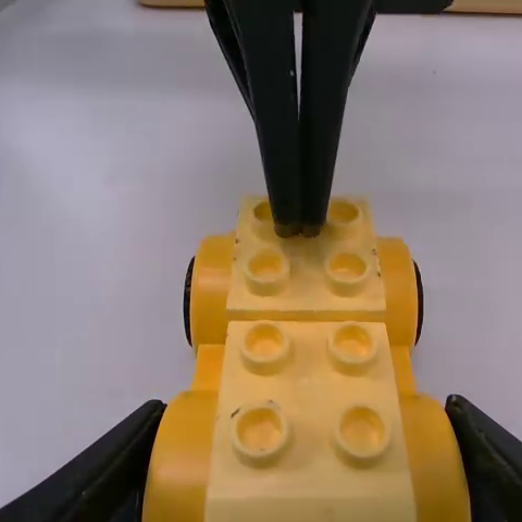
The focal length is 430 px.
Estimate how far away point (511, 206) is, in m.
0.173
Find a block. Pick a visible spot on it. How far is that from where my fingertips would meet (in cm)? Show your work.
Where the fingertips would meet: pixel (303, 422), depth ≈ 9.5 cm
Block: pixel (310, 440), depth ≈ 6.9 cm
Forward = object depth − fingertip depth = 6.9 − 9.5 = -2.6 cm
Right of the fingertips ≈ 0.1 cm
Down from the fingertips ≈ -0.7 cm
Distance = √(forward² + right² + down²) = √((-2.6)² + 0.1² + (-0.7)²) = 2.7 cm
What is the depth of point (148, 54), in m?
0.282
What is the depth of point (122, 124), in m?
0.219
